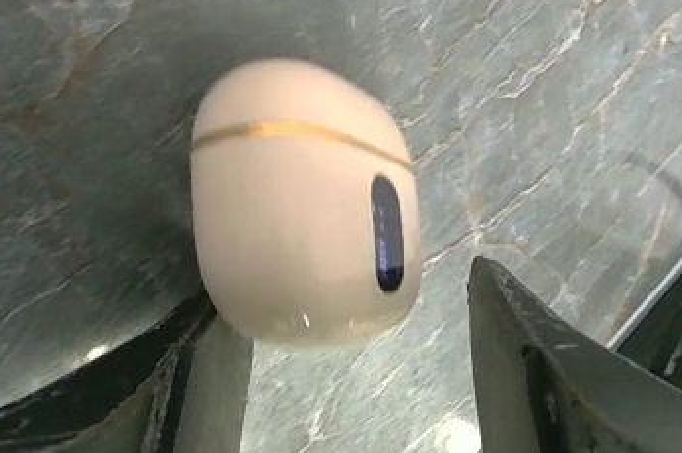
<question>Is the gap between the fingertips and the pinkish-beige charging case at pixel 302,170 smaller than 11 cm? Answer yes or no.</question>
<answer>yes</answer>
